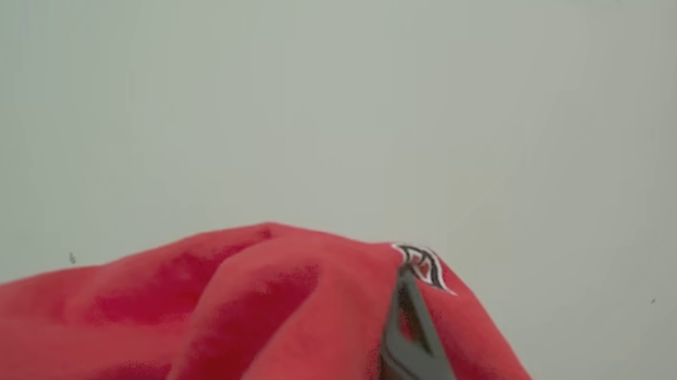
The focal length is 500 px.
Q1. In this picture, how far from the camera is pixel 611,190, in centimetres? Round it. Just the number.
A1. 42

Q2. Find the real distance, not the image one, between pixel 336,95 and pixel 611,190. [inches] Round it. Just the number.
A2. 10

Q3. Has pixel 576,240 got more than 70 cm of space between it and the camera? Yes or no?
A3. no

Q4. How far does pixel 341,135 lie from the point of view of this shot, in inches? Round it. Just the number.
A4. 15

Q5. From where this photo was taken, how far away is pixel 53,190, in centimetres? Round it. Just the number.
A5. 34

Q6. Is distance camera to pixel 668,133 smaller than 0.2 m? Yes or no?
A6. no

